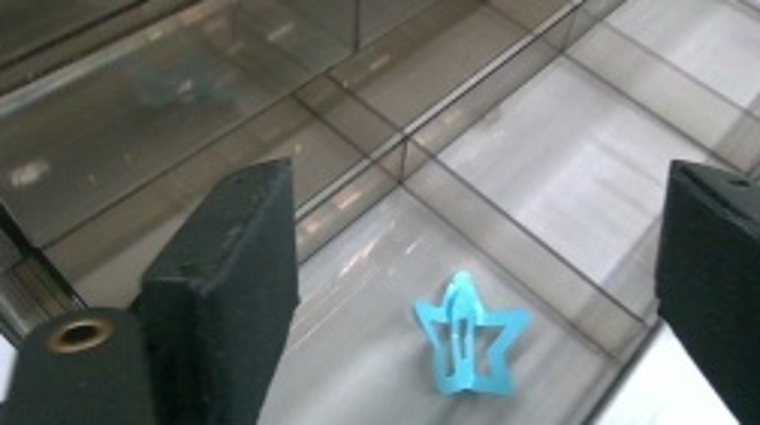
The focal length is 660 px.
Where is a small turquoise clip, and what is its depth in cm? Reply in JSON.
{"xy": [462, 314], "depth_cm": 14.0}
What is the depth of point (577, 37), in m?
0.207
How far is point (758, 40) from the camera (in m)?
0.216
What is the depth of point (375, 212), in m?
0.158
